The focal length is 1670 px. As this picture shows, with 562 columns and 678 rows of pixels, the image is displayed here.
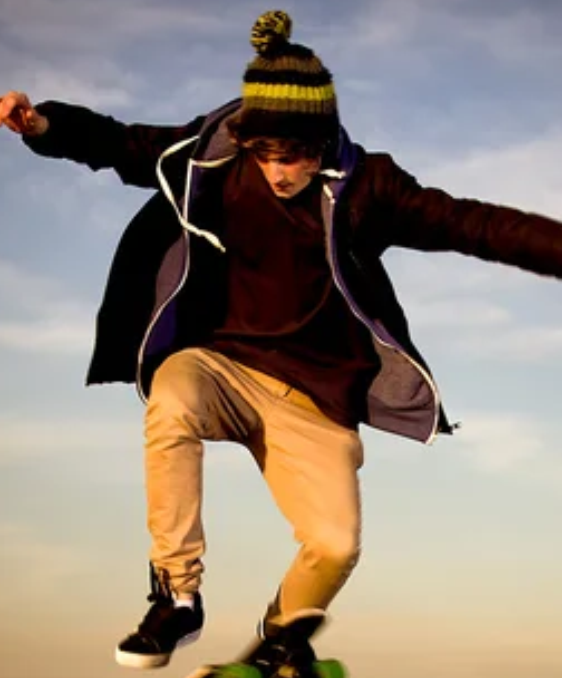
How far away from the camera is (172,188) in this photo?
20.9 feet

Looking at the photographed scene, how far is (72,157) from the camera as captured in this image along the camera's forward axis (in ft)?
21.4

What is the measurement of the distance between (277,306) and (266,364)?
230mm

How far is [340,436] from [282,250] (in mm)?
768

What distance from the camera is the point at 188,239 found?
6329 millimetres

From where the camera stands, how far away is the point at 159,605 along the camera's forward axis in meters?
6.27

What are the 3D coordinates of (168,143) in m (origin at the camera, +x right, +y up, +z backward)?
(-0.43, 0.75, -6.49)

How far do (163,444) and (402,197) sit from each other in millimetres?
1304

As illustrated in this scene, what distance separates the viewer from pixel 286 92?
6.19 m

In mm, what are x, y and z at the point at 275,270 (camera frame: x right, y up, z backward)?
(-21, 259, -6395)

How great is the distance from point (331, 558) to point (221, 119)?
1745 mm

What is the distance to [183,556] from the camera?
6.30 meters

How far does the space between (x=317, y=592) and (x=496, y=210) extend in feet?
5.36

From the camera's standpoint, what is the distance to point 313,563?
6476mm

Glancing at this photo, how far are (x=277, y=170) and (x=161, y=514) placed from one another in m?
1.36

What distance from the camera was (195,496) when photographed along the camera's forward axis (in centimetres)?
636

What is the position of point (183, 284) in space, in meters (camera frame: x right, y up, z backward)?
(-0.37, 0.21, -6.39)

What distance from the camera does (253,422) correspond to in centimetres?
661
